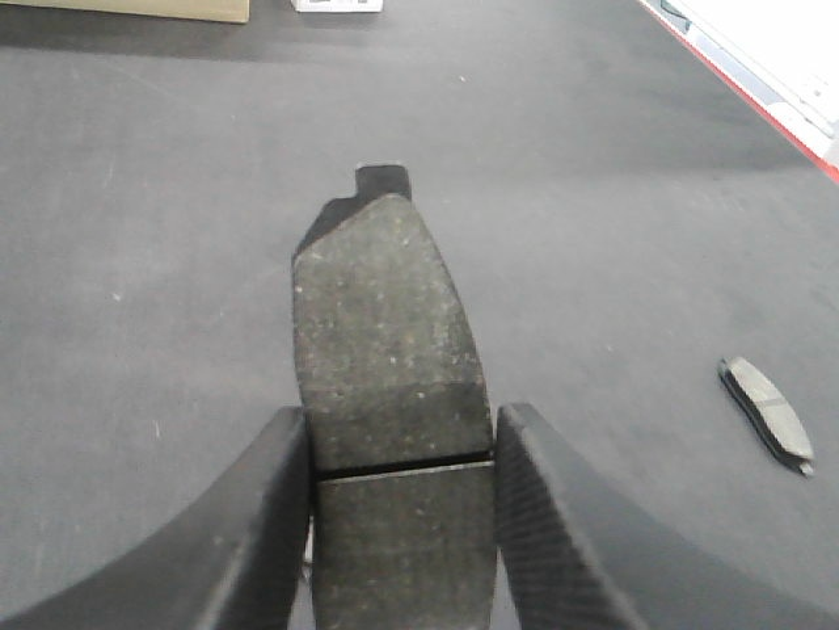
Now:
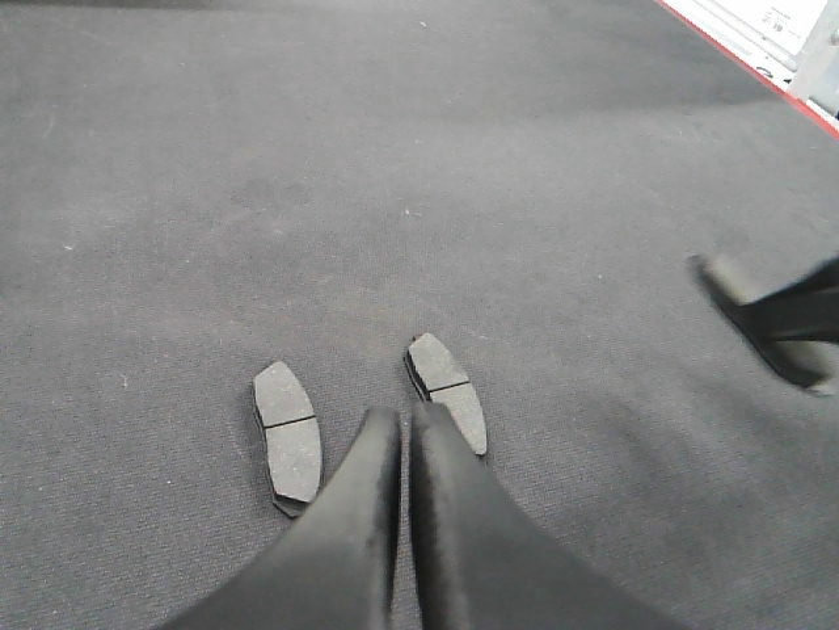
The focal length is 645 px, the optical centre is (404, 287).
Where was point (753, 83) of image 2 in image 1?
[786, 148]
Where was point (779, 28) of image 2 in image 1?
[817, 93]
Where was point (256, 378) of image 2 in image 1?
hidden
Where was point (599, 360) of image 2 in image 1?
[599, 434]
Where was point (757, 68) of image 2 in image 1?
[793, 132]
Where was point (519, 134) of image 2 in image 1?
[545, 196]
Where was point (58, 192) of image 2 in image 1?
[112, 242]
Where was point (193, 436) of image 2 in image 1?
hidden
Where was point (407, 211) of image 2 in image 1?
hidden
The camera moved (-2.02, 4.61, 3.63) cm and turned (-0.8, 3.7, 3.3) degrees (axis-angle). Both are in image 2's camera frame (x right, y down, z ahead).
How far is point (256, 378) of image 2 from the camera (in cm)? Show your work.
In image 1: hidden, so can't triangulate
Depth by eye ~ 42.5 cm
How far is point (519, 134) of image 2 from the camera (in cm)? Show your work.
In image 1: (545, 196)
Lens distortion: small
Without the rotation = (545, 196) rotated by (0.8, -3.7, -3.3) degrees = (497, 181)
Disparity in y = 181 - 134 = 47 px
Pixels from centre = 181 - 287 = -106 px
Depth = (focal length * move down - pixels from centre * move ahead) / disparity = (645 * 4.61 - (-106) * 3.63) / 47 = (2973.45 - (-384.78)) / 47 = 3358.23 / 47 = 71.5 cm
